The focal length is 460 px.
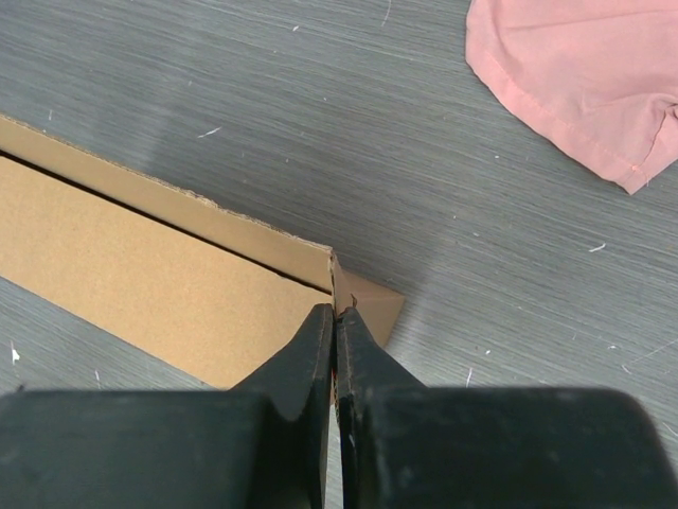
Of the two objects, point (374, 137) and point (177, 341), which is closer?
point (177, 341)

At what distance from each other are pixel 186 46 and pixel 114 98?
0.294 feet

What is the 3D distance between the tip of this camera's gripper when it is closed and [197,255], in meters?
0.084

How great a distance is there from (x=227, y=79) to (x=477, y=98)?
0.227m

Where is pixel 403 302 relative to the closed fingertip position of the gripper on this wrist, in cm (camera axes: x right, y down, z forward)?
(5.3, 1.8, 21.3)

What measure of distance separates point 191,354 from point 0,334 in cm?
37.2

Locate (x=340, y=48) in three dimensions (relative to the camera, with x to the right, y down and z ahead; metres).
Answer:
(0.002, -0.182, 0.405)

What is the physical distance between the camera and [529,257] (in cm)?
34.8

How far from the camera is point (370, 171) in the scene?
0.386 metres

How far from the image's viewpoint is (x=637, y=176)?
12.74 inches

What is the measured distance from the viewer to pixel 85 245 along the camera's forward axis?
221 mm

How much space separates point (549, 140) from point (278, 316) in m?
0.270

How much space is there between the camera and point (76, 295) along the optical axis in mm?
223

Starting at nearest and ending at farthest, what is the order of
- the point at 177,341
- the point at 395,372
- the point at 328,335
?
1. the point at 395,372
2. the point at 328,335
3. the point at 177,341

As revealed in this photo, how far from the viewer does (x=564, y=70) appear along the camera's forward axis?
347 mm

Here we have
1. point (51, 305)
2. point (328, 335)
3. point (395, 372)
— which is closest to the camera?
point (395, 372)

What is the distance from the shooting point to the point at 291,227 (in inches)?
15.65

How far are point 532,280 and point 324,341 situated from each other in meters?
0.281

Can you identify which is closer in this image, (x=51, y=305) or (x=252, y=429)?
(x=252, y=429)

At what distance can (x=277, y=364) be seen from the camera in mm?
94

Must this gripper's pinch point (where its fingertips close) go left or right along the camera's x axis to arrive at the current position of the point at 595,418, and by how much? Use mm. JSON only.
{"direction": "right", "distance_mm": 20}

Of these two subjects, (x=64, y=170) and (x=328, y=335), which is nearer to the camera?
(x=328, y=335)

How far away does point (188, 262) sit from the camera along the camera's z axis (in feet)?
0.674

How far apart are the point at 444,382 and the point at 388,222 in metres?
0.134

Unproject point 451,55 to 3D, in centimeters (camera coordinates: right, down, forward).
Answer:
(9.4, -16.5, 38.1)

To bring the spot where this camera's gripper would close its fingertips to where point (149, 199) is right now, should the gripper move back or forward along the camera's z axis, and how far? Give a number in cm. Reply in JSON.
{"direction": "forward", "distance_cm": 3.7}

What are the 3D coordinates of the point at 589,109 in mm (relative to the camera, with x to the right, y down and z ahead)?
(183, -105, 332)
